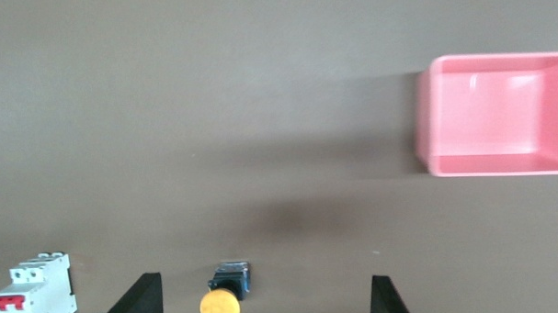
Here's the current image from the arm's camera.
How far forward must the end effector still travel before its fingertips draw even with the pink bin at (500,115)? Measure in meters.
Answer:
About 0.232 meters
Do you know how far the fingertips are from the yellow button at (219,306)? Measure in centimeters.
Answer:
About 19.9 centimeters
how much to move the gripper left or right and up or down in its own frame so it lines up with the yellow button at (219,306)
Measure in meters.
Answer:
Left: 0.058 meters, down: 0.102 meters
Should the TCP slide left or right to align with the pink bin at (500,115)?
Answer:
Right
